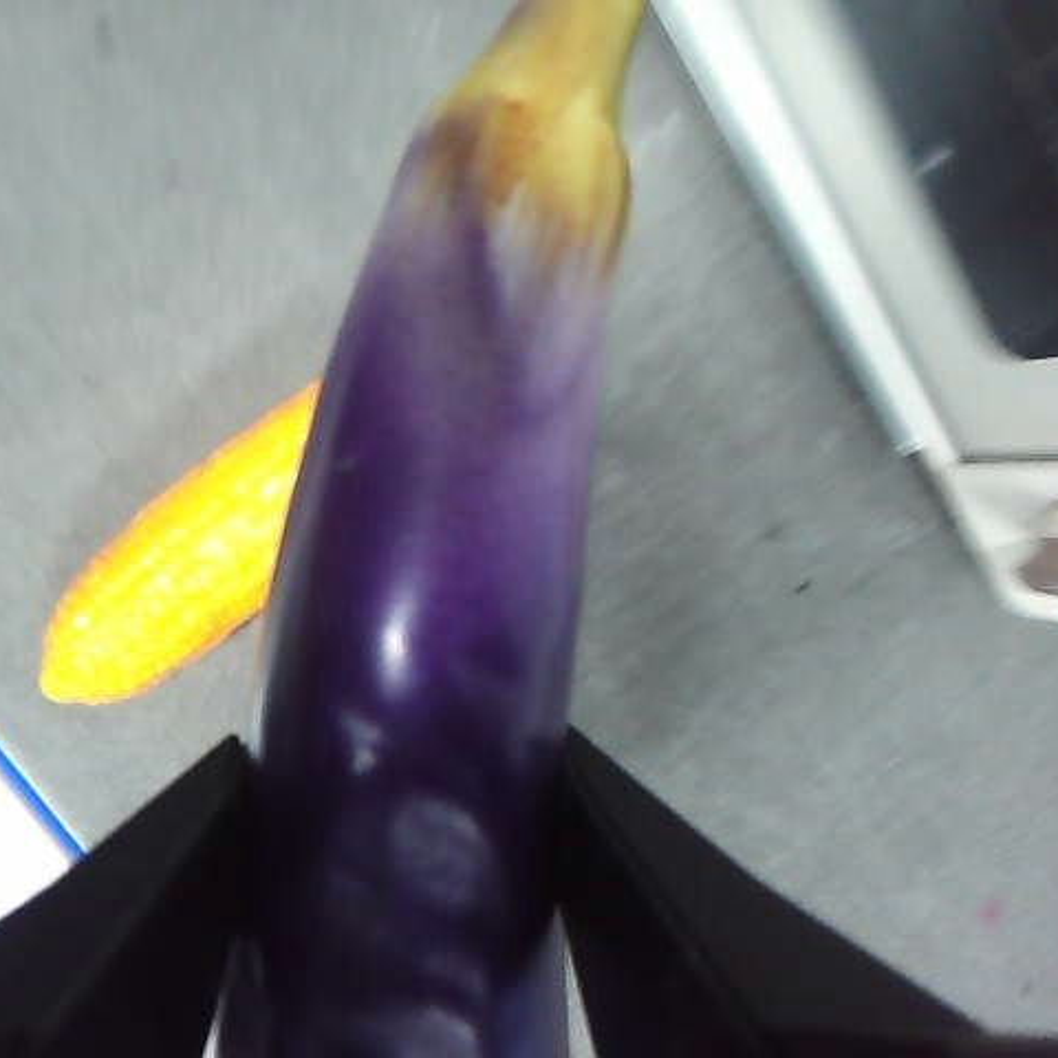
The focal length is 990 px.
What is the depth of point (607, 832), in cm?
9.3
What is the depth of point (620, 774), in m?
0.106
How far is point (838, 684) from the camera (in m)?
0.377
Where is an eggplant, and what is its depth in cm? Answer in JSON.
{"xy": [446, 660], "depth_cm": 9.2}
